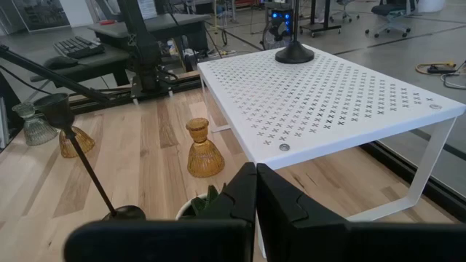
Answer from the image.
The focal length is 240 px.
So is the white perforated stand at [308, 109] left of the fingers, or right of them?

right

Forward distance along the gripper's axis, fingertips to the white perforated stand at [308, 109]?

approx. 6.2 inches

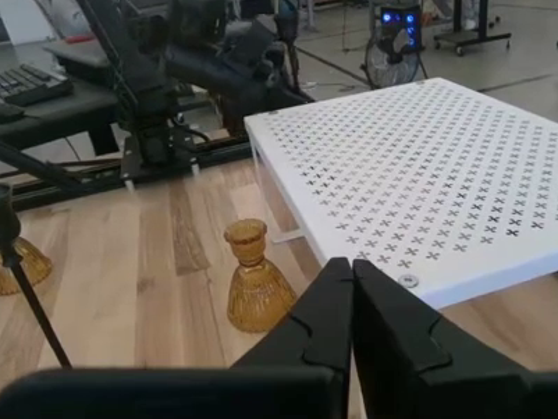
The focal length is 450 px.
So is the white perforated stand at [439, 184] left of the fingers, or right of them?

right

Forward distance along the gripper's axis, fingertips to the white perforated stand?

approx. 7.2 inches

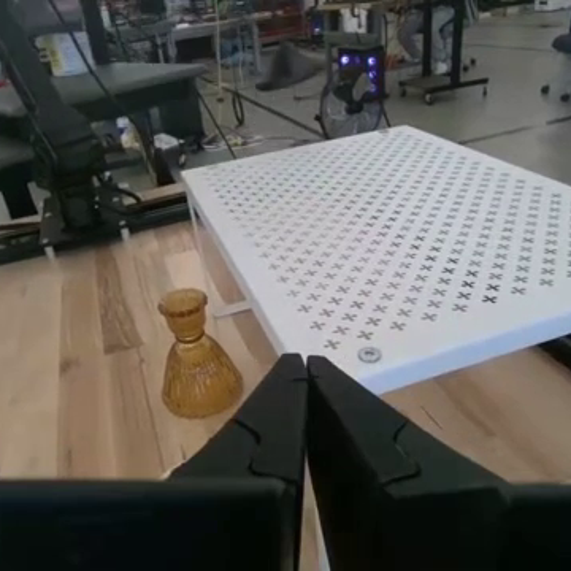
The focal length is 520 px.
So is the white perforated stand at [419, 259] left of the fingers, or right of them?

right

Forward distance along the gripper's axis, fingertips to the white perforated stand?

approx. 6.5 inches

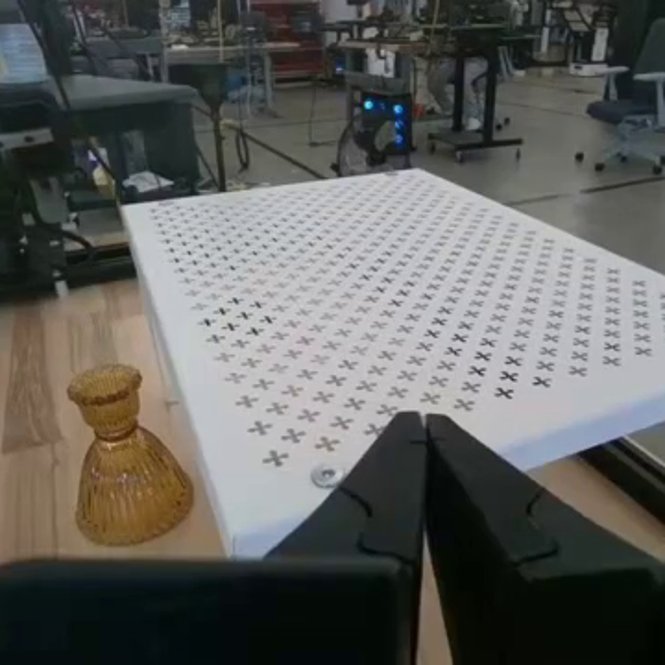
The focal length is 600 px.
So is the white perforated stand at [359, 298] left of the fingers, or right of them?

left

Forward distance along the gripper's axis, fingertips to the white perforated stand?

approx. 6.1 inches

